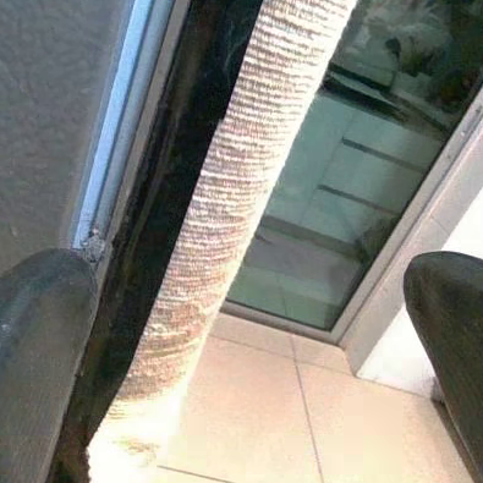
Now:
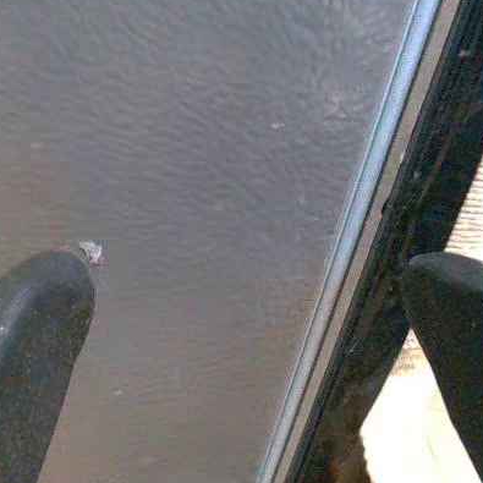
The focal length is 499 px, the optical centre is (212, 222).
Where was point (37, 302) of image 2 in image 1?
on the gripper
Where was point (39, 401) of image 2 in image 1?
on the gripper
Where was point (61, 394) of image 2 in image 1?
on the gripper
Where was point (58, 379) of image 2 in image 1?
on the gripper
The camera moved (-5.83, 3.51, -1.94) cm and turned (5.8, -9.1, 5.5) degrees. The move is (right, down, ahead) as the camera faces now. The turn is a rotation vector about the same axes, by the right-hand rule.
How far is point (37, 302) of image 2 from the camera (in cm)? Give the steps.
In image 1: it moves with the camera, so can't triangulate
Depth ~ 7.3 cm
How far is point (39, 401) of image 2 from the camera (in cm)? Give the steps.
In image 1: it moves with the camera, so can't triangulate
Depth ~ 7.3 cm
